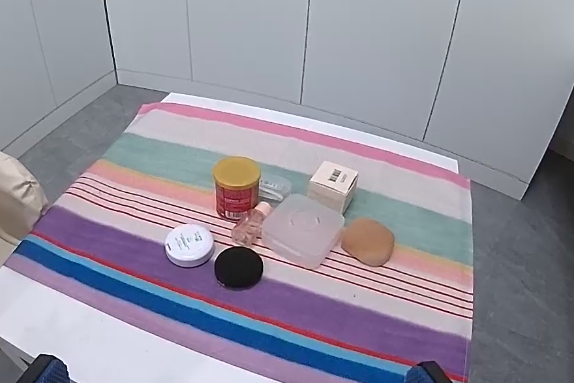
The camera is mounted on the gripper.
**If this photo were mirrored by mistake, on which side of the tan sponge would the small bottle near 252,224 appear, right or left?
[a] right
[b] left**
a

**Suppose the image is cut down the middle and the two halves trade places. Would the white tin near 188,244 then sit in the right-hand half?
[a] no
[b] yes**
b

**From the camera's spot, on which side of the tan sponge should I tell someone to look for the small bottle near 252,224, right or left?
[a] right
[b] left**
b

